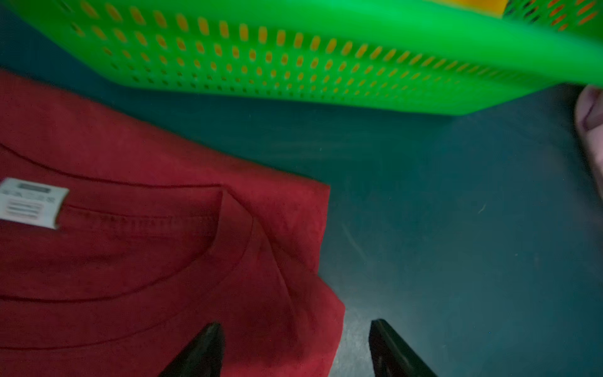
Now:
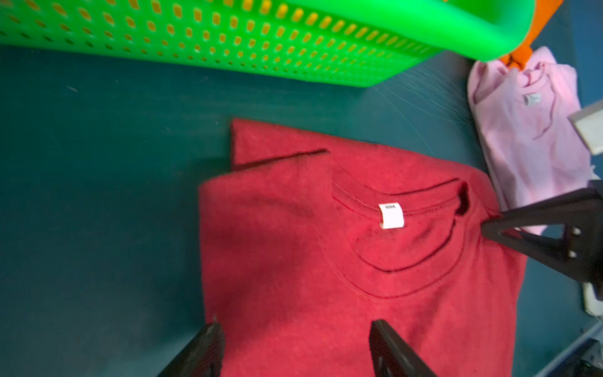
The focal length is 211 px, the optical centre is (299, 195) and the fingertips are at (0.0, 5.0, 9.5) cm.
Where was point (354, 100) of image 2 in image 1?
[444, 128]
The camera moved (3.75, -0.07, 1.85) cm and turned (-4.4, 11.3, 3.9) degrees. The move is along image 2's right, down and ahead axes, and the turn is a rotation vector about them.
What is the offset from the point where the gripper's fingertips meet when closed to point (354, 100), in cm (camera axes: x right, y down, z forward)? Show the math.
Match in image 1: (444, 128)
Lens distortion: small
Without the rotation = (444, 128) rotated by (4.4, -11.3, -3.9) degrees = (388, 110)
Disparity in x = 388 − 354 = 34 px
Pixels from centre = 388 − 299 = 89 px
Depth = (focal length × move right − pixels from centre × move ahead) ÷ disparity = (211 × 3.75 − 89 × 1.85) ÷ 34 = (791.25 − 164.65) ÷ 34 = 626.6 ÷ 34 = 18.4 cm
Right of the camera ≈ 4.8 cm
Down from the camera ≈ -7.8 cm
From the fingertips = (right, down, depth) − fingertips = (4.8, -7.8, 18.4) − (0.0, 5.0, 9.5) = (4.8, -12.8, 8.9) cm
Between the fingers? no
